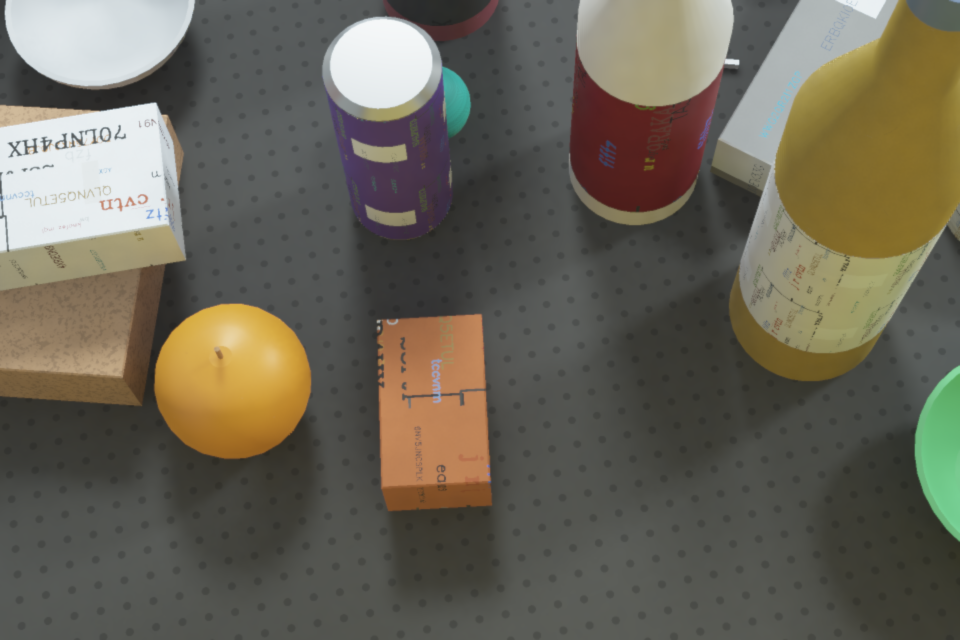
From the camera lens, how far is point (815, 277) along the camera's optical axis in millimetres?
665

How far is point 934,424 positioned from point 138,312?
15.12 inches

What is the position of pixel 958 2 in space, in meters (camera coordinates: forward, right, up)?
(0.503, 0.153, 0.102)

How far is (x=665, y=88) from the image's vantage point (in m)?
0.679

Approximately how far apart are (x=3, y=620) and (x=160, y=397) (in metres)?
0.131

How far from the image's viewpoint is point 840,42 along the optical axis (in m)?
0.802

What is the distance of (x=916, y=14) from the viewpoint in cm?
52.1

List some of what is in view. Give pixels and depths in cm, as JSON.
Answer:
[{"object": "can", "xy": [390, 125], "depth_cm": 69.1}]

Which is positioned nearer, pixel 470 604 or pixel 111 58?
pixel 470 604

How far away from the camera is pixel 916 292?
2.595ft

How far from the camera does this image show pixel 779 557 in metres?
0.743

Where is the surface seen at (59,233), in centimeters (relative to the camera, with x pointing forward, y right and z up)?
(72.1, -19.3, 4.0)

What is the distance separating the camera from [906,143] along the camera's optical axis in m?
0.575

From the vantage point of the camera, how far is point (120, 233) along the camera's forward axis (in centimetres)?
72.1

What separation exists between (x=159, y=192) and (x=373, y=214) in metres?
0.110

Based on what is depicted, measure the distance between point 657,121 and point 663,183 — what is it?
0.218ft

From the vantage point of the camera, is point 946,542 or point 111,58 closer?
point 946,542

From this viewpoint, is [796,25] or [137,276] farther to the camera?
[796,25]
